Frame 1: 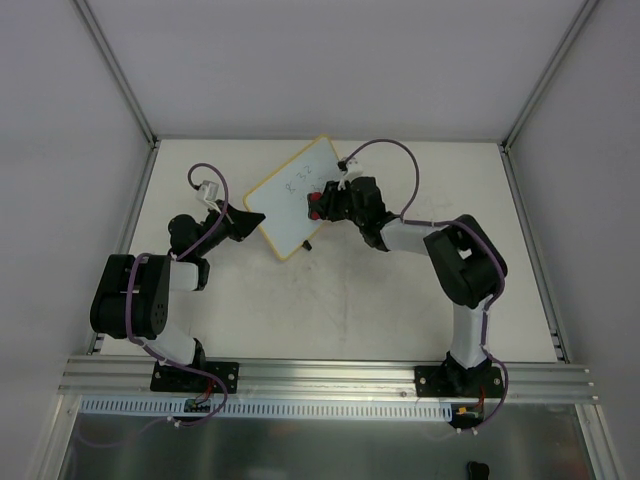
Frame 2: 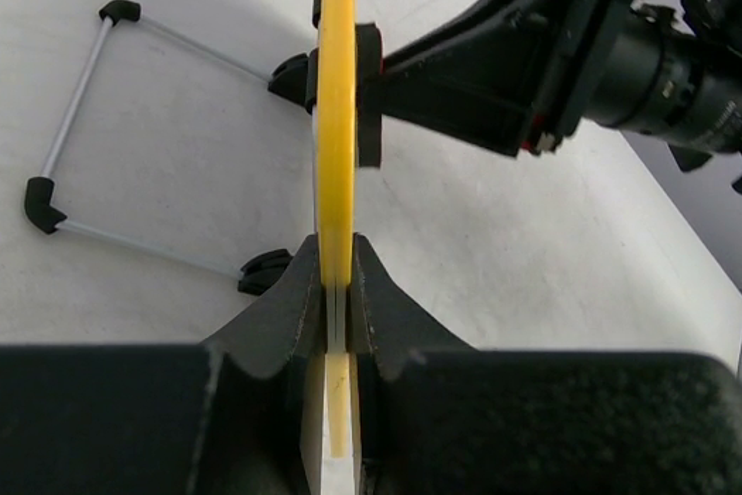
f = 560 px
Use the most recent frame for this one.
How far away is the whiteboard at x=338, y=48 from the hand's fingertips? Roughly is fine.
3 inches.

